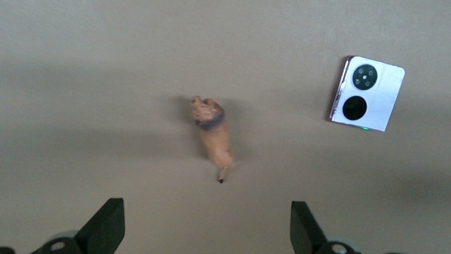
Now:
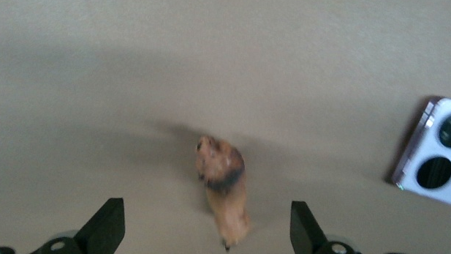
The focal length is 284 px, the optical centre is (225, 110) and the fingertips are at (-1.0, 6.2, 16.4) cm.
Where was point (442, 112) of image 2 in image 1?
[354, 66]
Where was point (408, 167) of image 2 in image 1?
[337, 106]
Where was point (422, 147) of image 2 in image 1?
[344, 91]
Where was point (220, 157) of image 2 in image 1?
[208, 106]
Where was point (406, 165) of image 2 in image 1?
[335, 105]
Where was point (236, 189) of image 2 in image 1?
[221, 129]
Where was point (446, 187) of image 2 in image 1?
[363, 117]
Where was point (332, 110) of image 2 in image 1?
[281, 73]
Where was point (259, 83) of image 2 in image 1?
[229, 60]
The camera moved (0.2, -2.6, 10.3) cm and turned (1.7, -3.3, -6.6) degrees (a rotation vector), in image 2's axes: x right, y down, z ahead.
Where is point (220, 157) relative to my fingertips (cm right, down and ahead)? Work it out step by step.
Same point in image 1: (208, 106)
Lens distortion: small
With the camera's turn undone = (208, 106) rotated by (-1.7, 3.3, 6.6) degrees = (224, 113)
Disparity in y = 113 - 157 = -44 px
Pixels from centre = 113 - 110 = 3 px
Depth = (focal length · move down - pixels from centre · move ahead) / disparity = (284 · (-2.6) - 3 · 10.3) / (-44) = (-738.4 - 30.9) / (-44) = -769.3 / (-44) = 17.5 cm
Right of the camera = (x - centre x) · depth / focal length = (220 - 225) · 17.5 / 284 = -0.3 cm
Down from the camera = (y - centre y) · depth / focal length = (157 - 110) · 17.5 / 284 = 2.9 cm
From the fingertips = (right, down, depth) - fingertips = (-0.3, 2.9, 17.5) - (-1.0, 6.2, 16.4) = (0.7, -3.3, 1.1) cm
Would closing now pinch that exact spot? no
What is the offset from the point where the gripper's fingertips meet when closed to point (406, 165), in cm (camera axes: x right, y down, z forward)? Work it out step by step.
Same point in image 1: (335, 105)
Lens distortion: small
With the camera's turn undone = (335, 105) rotated by (-1.7, 3.3, 6.6) degrees = (354, 127)
Disparity in x = 354 - 406 = -52 px
Pixels from centre = 354 - 225 = 129 px
Depth = (focal length · move right - pixels from centre · move ahead) / disparity = (284 · 0.2 - 129 · 10.3) / (-52) = (56.8 - 1328.7) / (-52) = -1271.9 / (-52) = 24.5 cm
Right of the camera = (x - centre x) · depth / focal length = (406 - 225) · 24.5 / 284 = 15.6 cm
Down from the camera = (y - centre y) · depth / focal length = (165 - 110) · 24.5 / 284 = 4.7 cm
From the fingertips = (right, down, depth) - fingertips = (15.6, 4.7, 24.5) - (-1.0, 6.2, 16.4) = (16.6, -1.5, 8.1) cm
Would closing now pinch that exact spot? no
